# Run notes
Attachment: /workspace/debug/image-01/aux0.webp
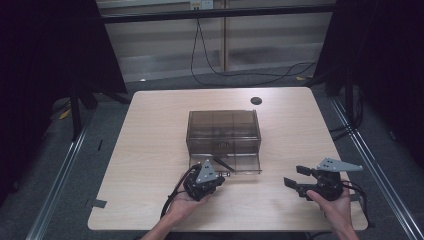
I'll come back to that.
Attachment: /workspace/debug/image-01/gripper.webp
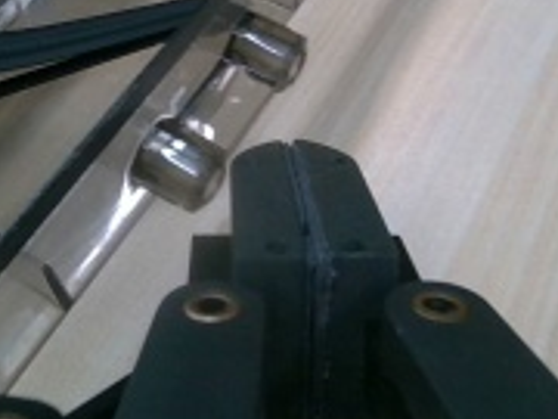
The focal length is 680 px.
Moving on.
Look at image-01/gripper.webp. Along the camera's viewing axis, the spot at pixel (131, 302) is fourteen centimetres out.
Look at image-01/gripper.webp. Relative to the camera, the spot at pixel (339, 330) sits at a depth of seven centimetres.
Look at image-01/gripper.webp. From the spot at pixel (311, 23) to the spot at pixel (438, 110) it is four centimetres.
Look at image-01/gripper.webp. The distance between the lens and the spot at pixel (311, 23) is seventeen centimetres.
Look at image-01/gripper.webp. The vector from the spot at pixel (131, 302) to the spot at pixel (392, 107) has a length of seven centimetres.
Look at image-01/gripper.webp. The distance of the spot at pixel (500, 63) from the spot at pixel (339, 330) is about twelve centimetres.
